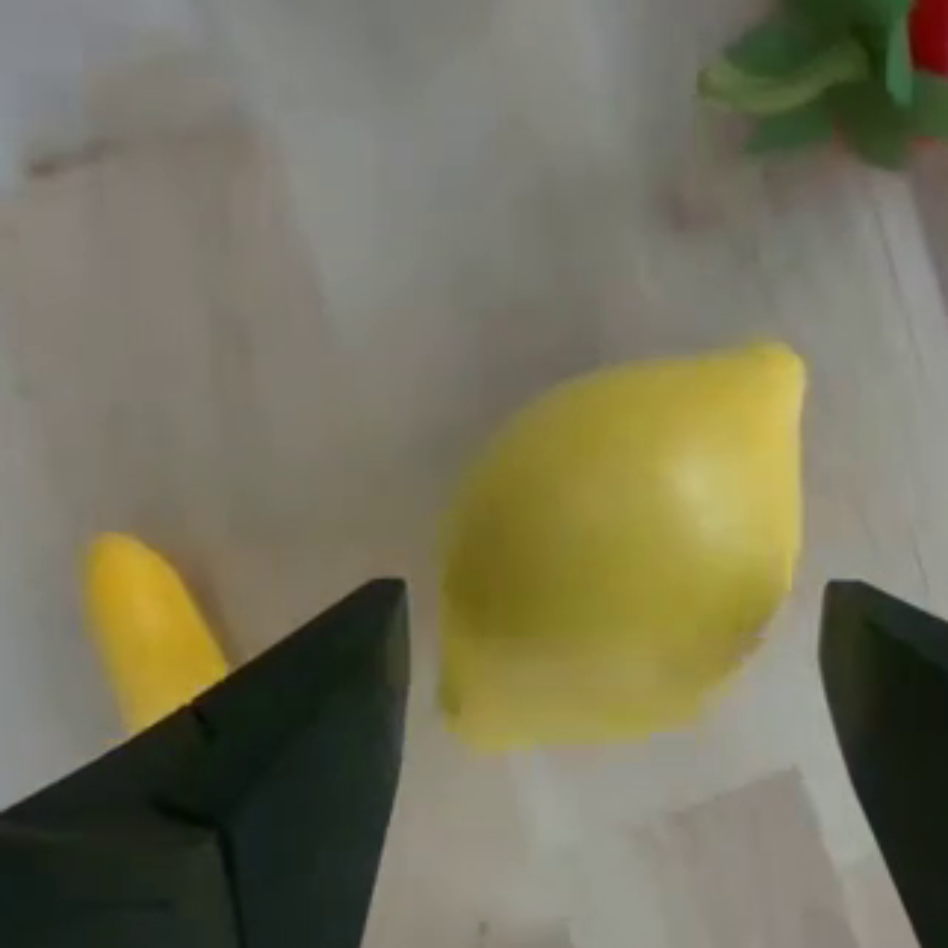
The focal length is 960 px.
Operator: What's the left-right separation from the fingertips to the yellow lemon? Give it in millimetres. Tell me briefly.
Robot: Something like 2 mm to the left.
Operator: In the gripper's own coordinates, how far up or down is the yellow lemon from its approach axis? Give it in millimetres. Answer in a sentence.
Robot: The yellow lemon is 9 mm up.
